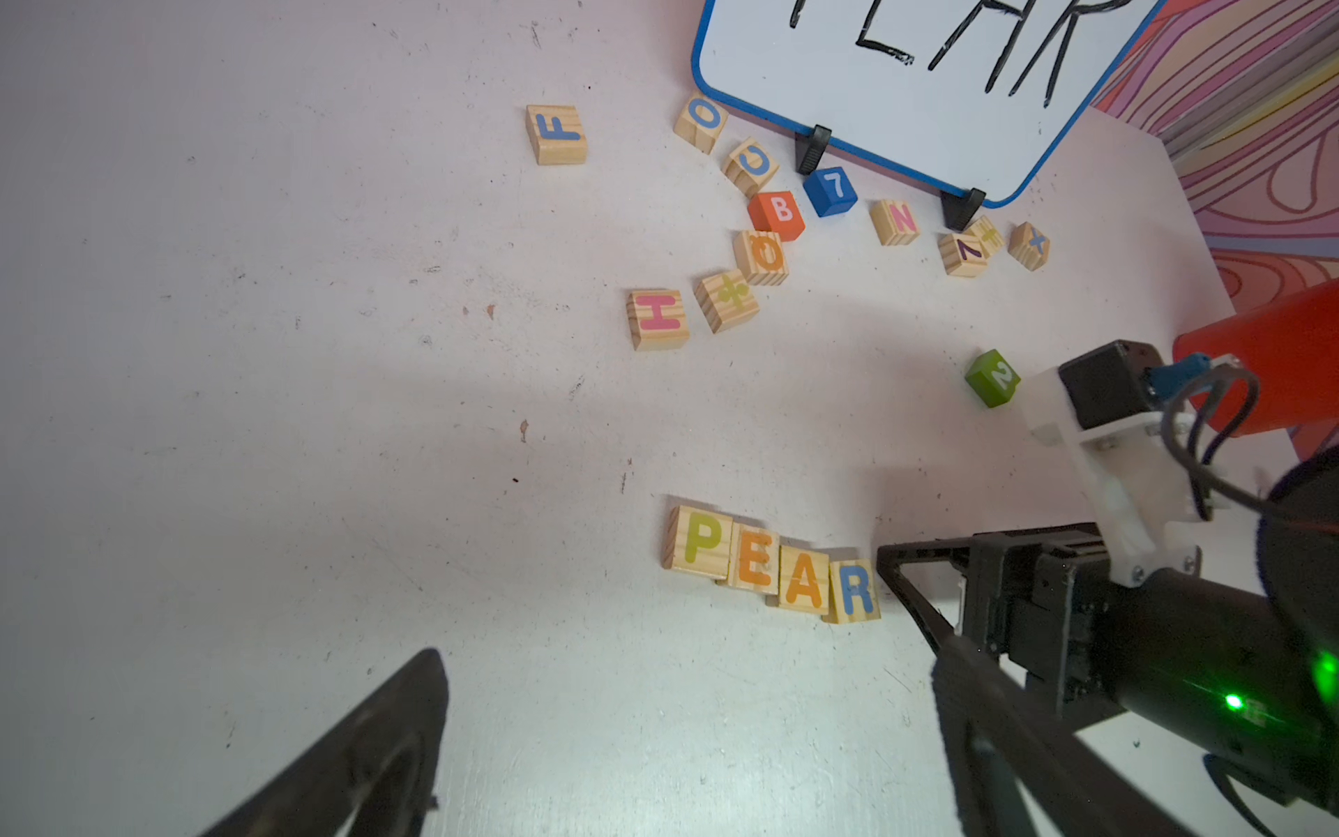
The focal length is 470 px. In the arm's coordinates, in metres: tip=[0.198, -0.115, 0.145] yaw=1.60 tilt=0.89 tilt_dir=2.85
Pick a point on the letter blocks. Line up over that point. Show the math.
Letter blocks: at (770, 564)
Spot straight below the gripper: (562, 636)
Offset right in the picture ≈ 0.101 m
Offset up in the picture ≈ 0.031 m
Picture right, in the arm's axes = (cos(yaw), sin(yaw)) = (cos(1.60), sin(1.60)) = (-0.029, 1.000)
Picture up, in the arm's axes = (-sin(yaw), cos(yaw)) = (-1.000, -0.029)
Move = offset right × picture right + offset up × picture up = 0.101 × (-0.029, 1.000) + 0.031 × (-1.000, -0.029) = (-0.034, 0.100) m
New position = tip + move = (0.198, -0.115) + (-0.034, 0.100) = (0.164, -0.015) m
Distance to move = √((-0.034)² + 0.100²) = 0.106 m
Already lined up (within 0.02 m)? 0.106 ≥ 0.02, so no
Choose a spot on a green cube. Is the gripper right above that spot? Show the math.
Green cube: at (993, 375)
Spot straight below the gripper: (562, 636)
Offset right in the picture ≈ 0.296 m
Offset up in the picture ≈ 0.159 m
Picture right, in the arm's axes = (cos(yaw), sin(yaw)) = (cos(1.60), sin(1.60)) = (-0.029, 1.000)
Picture up, in the arm's axes = (-sin(yaw), cos(yaw)) = (-1.000, -0.029)
Move = offset right × picture right + offset up × picture up = 0.296 × (-0.029, 1.000) + 0.159 × (-1.000, -0.029) = (-0.168, 0.291) m
New position = tip + move = (0.198, -0.115) + (-0.168, 0.291) = (0.030, 0.176) m
Distance to move = √((-0.168)² + 0.291²) = 0.336 m
Lined up (within 0.02 m)? 0.336 ≥ 0.02, so no
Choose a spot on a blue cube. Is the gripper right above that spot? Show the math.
Blue cube: at (830, 190)
Spot straight below the gripper: (562, 636)
Offset right in the picture ≈ 0.167 m
Offset up in the picture ≈ 0.278 m
Picture right, in the arm's axes = (cos(yaw), sin(yaw)) = (cos(1.60), sin(1.60)) = (-0.029, 1.000)
Picture up, in the arm's axes = (-sin(yaw), cos(yaw)) = (-1.000, -0.029)
Move = offset right × picture right + offset up × picture up = 0.167 × (-0.029, 1.000) + 0.278 × (-1.000, -0.029) = (-0.283, 0.159) m
New position = tip + move = (0.198, -0.115) + (-0.283, 0.159) = (-0.085, 0.044) m
Distance to move = √((-0.283)² + 0.159²) = 0.325 m
Lined up (within 0.02 m)? 0.325 ≥ 0.02, so no
